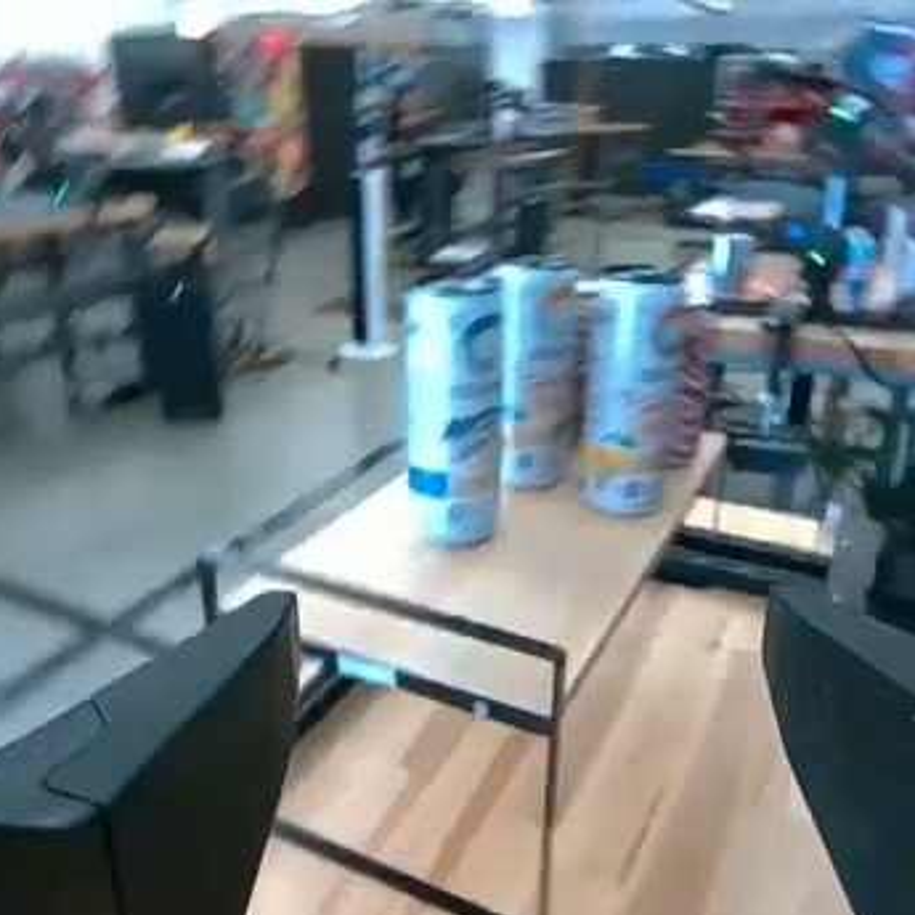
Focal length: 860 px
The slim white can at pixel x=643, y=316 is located 450 millimetres from the end effector's fingertips.
